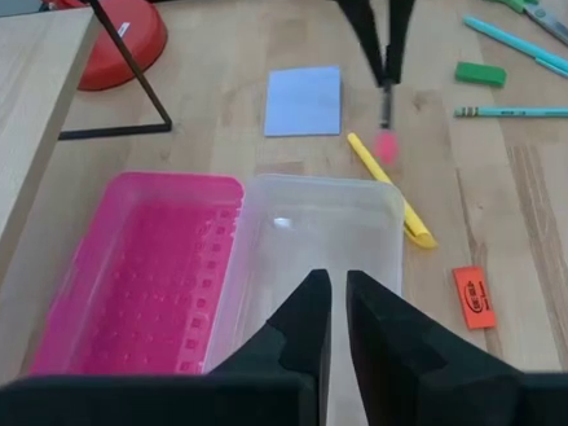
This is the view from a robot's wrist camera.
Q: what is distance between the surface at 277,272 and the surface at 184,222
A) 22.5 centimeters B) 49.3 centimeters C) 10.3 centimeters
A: C
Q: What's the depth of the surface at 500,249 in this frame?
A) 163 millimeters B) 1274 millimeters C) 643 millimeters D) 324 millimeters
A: D
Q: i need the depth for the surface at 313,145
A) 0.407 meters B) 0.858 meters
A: A
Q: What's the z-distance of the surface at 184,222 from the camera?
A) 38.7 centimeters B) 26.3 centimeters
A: A
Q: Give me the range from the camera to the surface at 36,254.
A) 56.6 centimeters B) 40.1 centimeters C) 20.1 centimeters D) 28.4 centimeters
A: B
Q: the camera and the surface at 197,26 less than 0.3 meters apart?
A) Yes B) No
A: B
